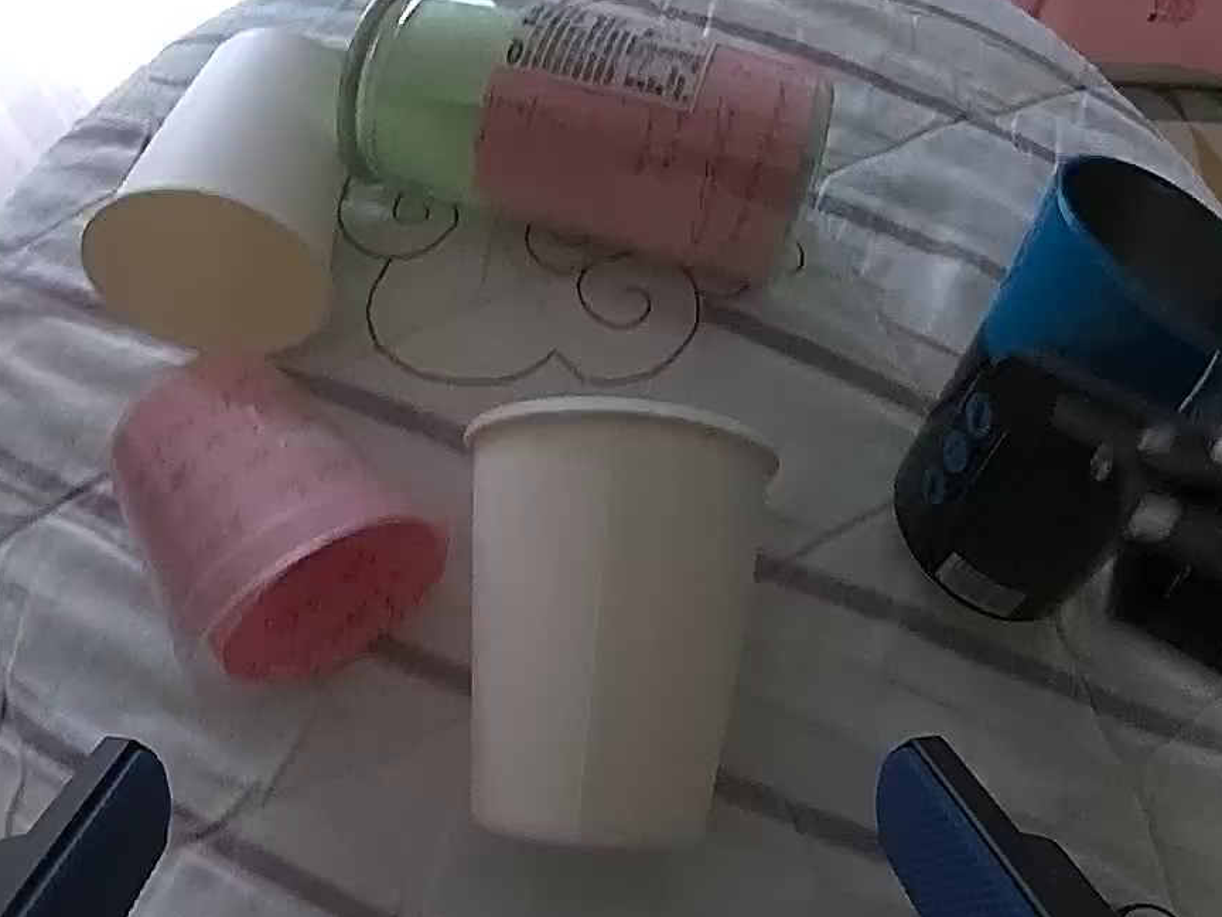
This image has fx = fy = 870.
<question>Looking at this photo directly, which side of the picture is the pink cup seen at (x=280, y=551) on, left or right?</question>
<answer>left</answer>
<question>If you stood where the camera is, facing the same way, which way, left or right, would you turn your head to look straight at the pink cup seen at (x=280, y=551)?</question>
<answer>left</answer>
